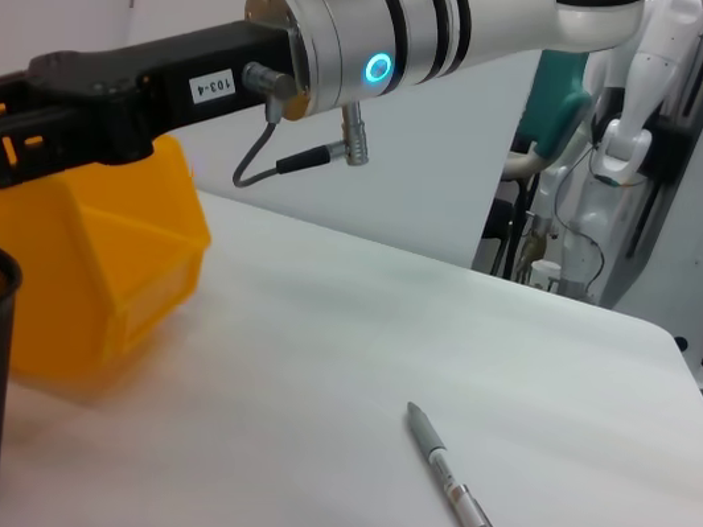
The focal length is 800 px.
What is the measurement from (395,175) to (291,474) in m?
0.449

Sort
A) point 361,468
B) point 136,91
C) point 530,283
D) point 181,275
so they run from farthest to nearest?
point 530,283, point 181,275, point 361,468, point 136,91

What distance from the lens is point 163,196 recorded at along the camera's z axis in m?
0.518

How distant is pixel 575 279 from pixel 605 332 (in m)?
1.174

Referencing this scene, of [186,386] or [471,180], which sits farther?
[471,180]

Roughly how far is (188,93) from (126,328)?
6.17 inches

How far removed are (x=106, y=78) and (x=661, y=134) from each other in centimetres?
179.2

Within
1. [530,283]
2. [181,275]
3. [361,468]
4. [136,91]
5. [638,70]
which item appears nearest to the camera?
[136,91]

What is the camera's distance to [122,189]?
1.713 ft

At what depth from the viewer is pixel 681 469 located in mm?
517

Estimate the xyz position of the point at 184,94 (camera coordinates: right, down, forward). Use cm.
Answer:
(-6.6, -6.6, 32.0)

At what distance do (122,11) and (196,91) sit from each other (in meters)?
0.547

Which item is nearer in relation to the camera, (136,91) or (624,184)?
(136,91)

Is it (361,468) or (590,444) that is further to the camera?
(590,444)

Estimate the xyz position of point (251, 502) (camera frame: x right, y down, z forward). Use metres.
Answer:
(-0.048, 0.114, 0.382)

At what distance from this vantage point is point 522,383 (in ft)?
1.895

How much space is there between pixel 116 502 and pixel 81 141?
0.529 ft

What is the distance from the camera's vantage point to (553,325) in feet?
2.323

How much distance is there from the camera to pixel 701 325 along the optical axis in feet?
6.628

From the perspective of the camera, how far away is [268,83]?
325 millimetres

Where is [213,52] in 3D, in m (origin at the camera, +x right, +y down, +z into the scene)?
(-0.054, -0.083, 0.319)

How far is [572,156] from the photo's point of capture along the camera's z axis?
2.086 m

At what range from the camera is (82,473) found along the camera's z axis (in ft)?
1.223
